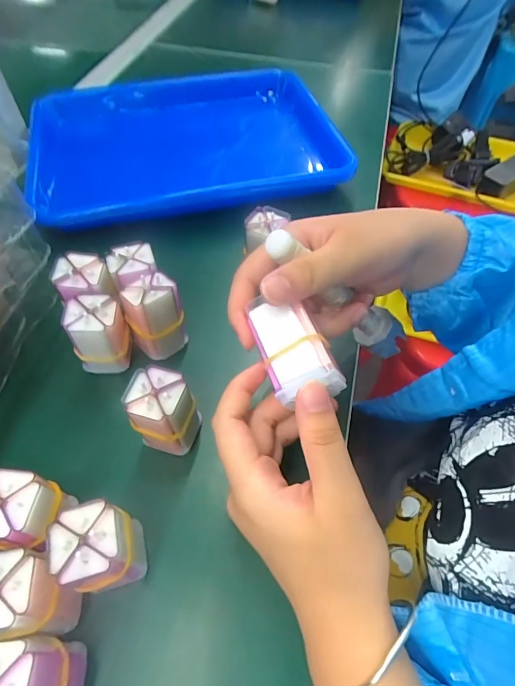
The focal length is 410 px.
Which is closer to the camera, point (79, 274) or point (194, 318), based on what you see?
point (79, 274)

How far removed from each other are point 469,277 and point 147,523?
0.263m

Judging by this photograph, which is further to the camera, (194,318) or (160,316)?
(194,318)

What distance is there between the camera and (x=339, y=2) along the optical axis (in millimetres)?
940

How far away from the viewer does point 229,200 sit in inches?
16.36

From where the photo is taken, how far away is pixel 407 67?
1026 mm

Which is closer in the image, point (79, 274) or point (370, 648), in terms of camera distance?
point (370, 648)

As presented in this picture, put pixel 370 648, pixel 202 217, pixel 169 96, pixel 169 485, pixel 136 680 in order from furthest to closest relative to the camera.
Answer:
pixel 169 96, pixel 202 217, pixel 169 485, pixel 136 680, pixel 370 648

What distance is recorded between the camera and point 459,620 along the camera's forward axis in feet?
0.546

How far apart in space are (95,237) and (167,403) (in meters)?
0.257

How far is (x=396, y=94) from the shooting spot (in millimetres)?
1055

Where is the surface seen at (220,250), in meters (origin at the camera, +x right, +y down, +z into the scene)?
(-0.039, -0.098, 0.438)

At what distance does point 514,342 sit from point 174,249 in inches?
13.16

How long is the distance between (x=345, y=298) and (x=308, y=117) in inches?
13.74

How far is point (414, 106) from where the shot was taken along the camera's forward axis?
43.03 inches

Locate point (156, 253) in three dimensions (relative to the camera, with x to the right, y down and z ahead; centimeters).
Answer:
(-10.7, -9.5, 43.5)

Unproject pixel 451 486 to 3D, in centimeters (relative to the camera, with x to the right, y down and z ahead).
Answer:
(10.9, 8.1, 22.5)

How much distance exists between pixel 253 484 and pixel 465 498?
0.117 m

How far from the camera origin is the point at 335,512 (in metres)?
0.181

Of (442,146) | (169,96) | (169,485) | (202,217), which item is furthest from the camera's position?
(442,146)

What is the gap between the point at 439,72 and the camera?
3.527 feet

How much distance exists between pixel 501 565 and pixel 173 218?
1.292 feet

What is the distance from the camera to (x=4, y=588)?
18.6 cm
